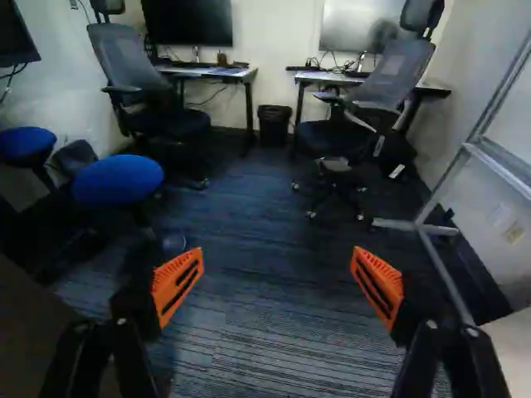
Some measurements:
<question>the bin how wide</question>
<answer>0.31 meters.</answer>
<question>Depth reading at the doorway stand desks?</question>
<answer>1.70 meters.</answer>
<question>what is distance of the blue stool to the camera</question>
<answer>0.76 meters.</answer>
